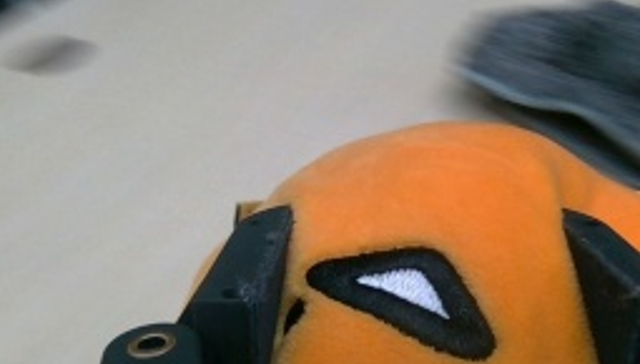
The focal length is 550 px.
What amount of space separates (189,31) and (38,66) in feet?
0.334

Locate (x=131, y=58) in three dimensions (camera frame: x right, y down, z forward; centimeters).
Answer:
(-12.4, -8.1, 37.8)

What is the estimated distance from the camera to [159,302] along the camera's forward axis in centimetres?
22.8

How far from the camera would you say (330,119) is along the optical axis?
0.302m

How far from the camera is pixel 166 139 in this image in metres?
0.308

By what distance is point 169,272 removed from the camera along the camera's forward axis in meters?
0.239

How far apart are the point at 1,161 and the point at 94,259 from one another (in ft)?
0.352

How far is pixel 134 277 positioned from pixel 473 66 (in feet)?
0.637

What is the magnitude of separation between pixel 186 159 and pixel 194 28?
142mm

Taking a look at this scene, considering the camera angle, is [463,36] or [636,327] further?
[463,36]

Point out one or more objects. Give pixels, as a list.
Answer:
- stitched black-and-white eye (427, 325)

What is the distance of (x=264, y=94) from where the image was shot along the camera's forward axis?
32.7 centimetres

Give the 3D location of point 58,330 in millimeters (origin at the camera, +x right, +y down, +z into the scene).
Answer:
(-104, 60, 225)

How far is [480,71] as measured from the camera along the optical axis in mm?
280

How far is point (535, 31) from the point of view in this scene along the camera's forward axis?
0.970 ft

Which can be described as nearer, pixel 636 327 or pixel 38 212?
pixel 636 327

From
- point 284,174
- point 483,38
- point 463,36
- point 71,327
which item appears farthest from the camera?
point 463,36

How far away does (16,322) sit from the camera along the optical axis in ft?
0.759
